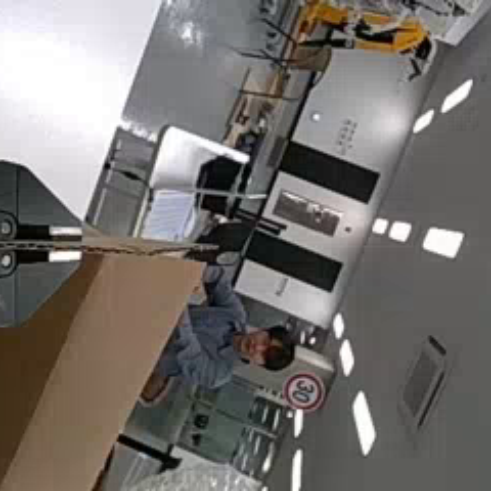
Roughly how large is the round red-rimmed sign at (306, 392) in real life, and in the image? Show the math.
True size ~ 45.5 cm
Endpoints: (285, 385), (324, 398)
Size in pixels = sqrt((324 - 285)**2 + (398 - 385)**2) = 41 px
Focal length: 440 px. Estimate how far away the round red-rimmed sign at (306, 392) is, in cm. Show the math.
Distance from the camera = focal length * true size / size in pixels = 440 * 45.5 / 41 = 488.3 cm
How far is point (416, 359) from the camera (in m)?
4.529
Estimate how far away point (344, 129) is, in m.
10.238
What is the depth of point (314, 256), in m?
10.674
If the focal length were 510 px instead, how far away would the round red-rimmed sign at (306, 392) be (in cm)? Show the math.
Distance from the camera = focal length * true size / size in pixels = 510 * 45.5 / 41 = 566.0 cm
